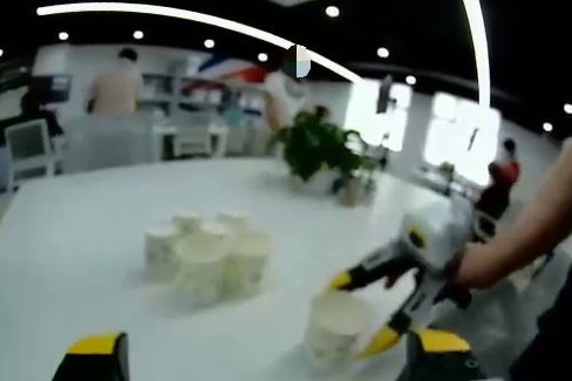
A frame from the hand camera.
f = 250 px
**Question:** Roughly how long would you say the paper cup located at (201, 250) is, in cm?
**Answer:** roughly 10.7 cm

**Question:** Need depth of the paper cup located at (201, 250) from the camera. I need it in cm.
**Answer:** roughly 33.1 cm

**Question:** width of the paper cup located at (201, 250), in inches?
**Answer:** roughly 2.3 in

